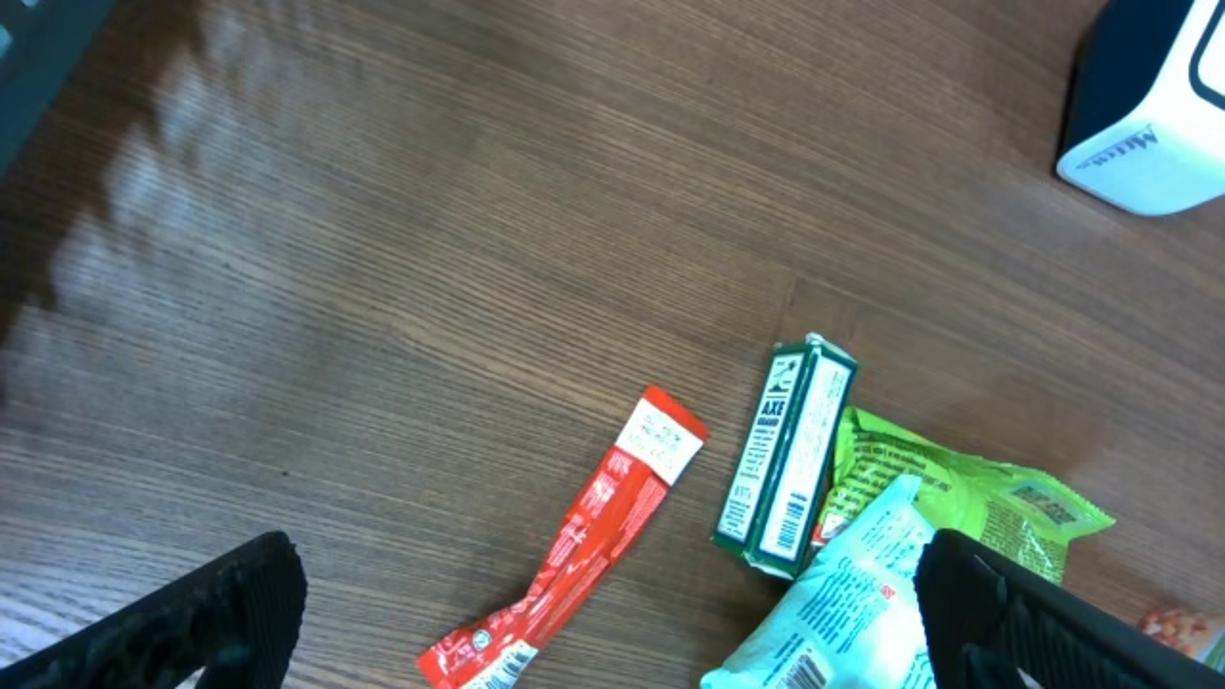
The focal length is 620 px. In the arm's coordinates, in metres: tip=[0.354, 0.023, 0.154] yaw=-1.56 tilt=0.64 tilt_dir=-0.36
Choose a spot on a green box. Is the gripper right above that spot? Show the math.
Green box: at (785, 469)
Going straight down, the gripper lands at: (504, 481)
Gap right in the picture ≈ 0.109 m
Gap up in the picture ≈ 0.005 m
Picture right, in the arm's axes = (cos(yaw), sin(yaw)) = (cos(-1.56), sin(-1.56)) = (0.011, -1.000)
Picture up, in the arm's axes = (-sin(yaw), cos(yaw)) = (1.000, 0.011)
Move = gap right * picture right + gap up * picture up = 0.109 * (0.011, -1.000) + 0.005 * (1.000, 0.011) = (0.006, -0.109) m
Goal = tip + move = (0.354, 0.023) + (0.006, -0.109) = (0.360, -0.086) m
Distance to move = sqrt(0.006^2 + (-0.109)^2) = 0.109 m
Lined up (within 0.02 m)? 0.109 >= 0.02, so no
